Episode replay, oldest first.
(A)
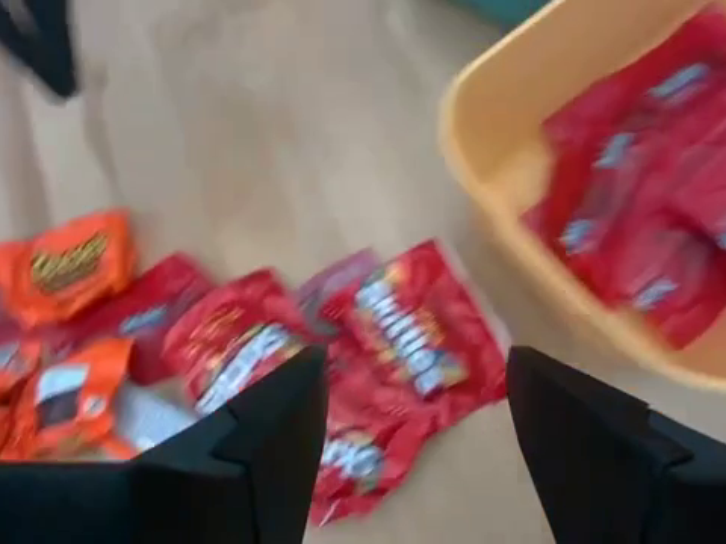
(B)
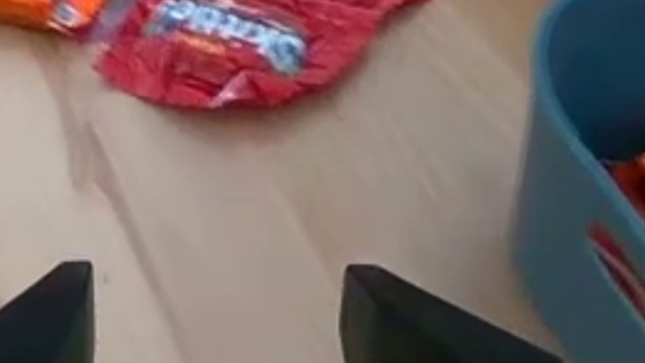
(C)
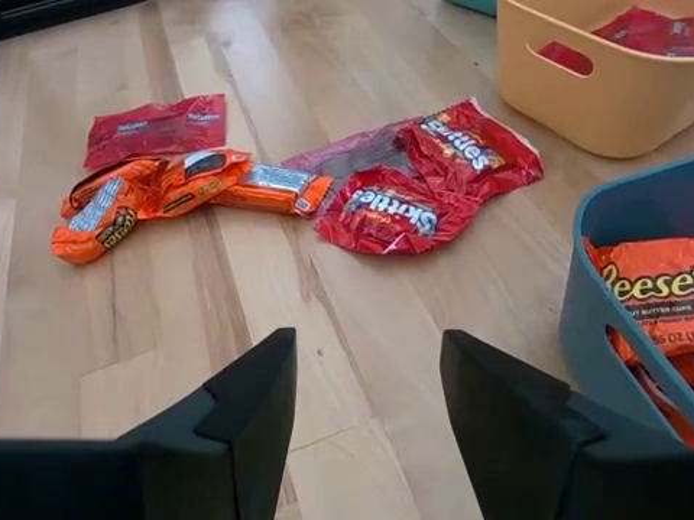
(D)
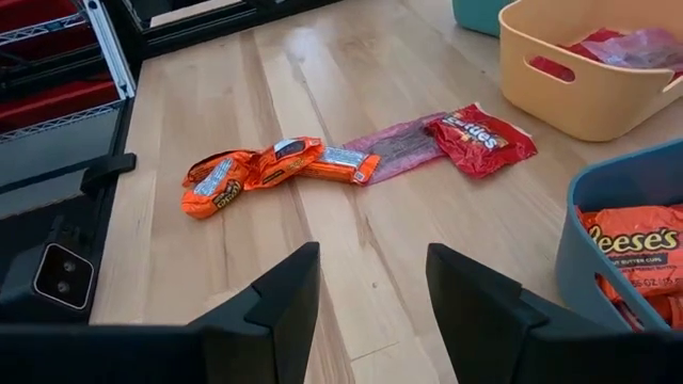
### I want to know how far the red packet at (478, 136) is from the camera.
30.7 cm

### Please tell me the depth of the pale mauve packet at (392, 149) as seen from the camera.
32.7 cm

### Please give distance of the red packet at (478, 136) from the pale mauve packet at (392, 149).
7.7 cm

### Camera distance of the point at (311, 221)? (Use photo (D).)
29.6 cm

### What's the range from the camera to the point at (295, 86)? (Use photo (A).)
29.4 cm

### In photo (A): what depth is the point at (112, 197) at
29.9 cm

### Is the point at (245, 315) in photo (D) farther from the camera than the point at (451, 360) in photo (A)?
No

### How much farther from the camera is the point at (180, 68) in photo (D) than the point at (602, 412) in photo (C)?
45.7 cm

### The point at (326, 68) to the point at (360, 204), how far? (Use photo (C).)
18.3 cm

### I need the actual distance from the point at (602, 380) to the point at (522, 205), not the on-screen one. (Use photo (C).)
12.8 cm

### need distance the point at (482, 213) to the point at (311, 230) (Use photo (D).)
13.8 cm

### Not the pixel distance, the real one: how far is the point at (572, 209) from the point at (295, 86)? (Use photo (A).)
17.3 cm

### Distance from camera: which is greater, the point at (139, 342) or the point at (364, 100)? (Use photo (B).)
The point at (364, 100)

